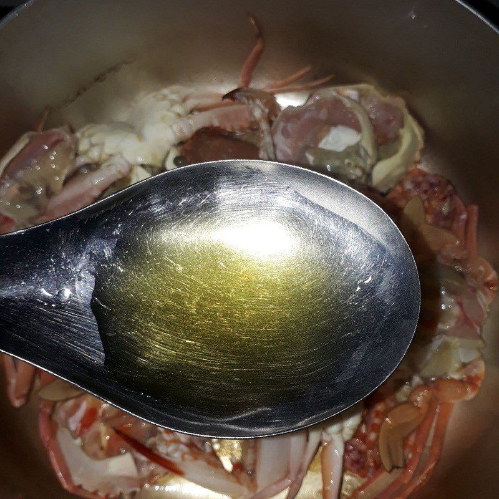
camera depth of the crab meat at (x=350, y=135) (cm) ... 27.7
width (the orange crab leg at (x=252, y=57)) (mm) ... 5
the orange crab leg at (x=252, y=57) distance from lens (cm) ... 29.5
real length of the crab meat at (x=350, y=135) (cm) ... 6.1
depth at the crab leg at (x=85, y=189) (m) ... 0.281
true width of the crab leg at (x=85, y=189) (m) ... 0.012
